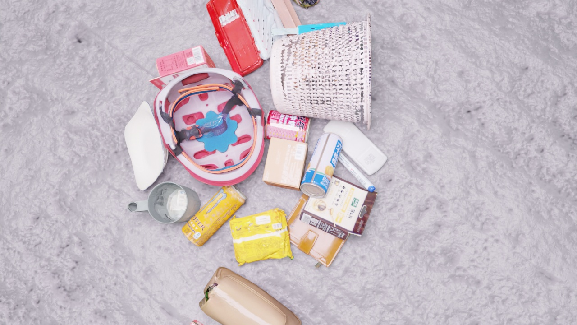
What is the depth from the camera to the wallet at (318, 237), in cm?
88.1
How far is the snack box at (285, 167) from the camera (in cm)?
87.1
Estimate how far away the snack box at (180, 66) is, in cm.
90.6
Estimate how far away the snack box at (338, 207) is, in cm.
85.1
